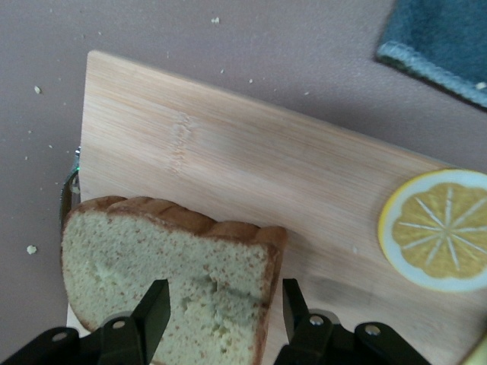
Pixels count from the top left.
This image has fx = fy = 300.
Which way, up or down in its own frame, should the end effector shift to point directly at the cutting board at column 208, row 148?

up

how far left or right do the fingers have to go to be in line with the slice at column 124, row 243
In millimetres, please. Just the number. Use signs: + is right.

-60

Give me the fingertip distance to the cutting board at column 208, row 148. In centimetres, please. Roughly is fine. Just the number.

8

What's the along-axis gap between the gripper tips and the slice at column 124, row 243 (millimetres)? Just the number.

13

